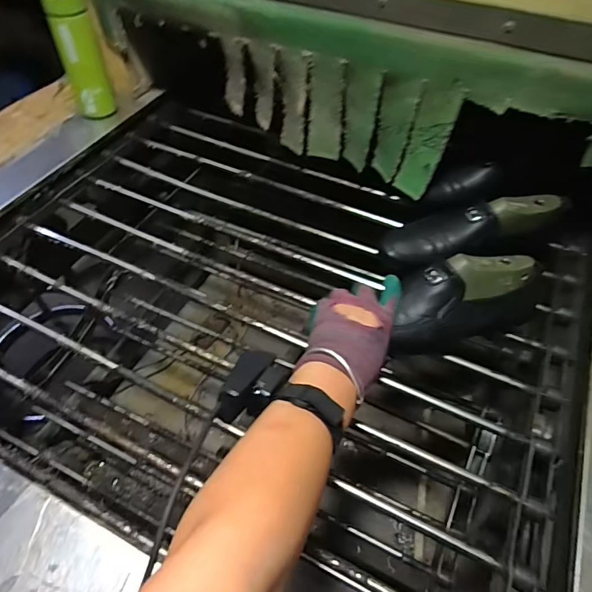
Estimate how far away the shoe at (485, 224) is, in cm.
60.2
